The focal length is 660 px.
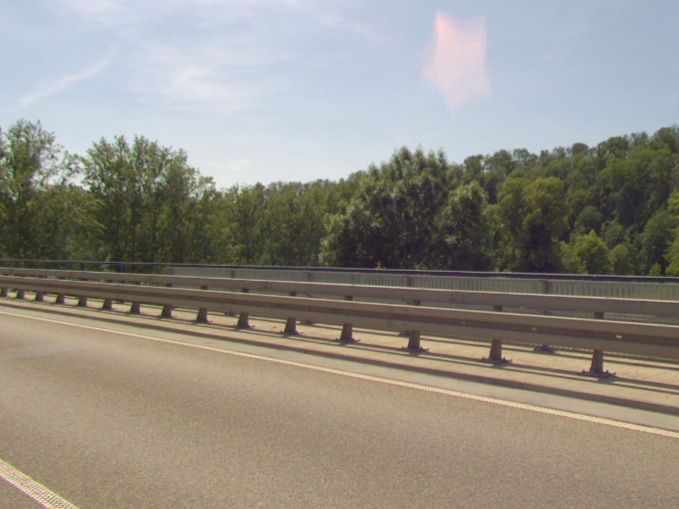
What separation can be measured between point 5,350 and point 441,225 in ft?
97.1

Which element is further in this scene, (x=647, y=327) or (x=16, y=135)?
(x=16, y=135)

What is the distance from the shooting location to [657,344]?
6004 millimetres

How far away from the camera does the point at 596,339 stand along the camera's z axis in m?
6.47

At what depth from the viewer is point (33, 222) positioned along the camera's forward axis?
84349 mm

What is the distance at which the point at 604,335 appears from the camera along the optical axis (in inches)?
253

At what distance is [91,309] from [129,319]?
9.65 ft

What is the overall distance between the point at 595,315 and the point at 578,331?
1268mm

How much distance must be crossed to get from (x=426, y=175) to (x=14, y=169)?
62.6m

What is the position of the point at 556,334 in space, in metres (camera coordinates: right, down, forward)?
(2.34, 0.84, 6.84)

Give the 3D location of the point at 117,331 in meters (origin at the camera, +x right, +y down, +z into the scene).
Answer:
(-3.88, 1.32, 12.32)

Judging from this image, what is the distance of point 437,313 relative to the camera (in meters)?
8.05

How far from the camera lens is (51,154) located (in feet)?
275

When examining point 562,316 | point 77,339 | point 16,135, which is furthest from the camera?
point 16,135

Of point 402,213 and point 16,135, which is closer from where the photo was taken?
point 402,213

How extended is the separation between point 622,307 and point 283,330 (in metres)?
6.22

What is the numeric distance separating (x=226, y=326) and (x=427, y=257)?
24.1 m

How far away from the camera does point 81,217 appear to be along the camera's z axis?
3269 inches

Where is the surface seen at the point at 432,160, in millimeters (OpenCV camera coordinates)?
(5308, -5141, 36417)

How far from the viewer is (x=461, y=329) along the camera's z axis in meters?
7.74

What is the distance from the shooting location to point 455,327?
25.6 ft

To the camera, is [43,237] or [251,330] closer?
[251,330]

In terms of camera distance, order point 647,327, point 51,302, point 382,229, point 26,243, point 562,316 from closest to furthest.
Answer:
1. point 647,327
2. point 562,316
3. point 51,302
4. point 382,229
5. point 26,243
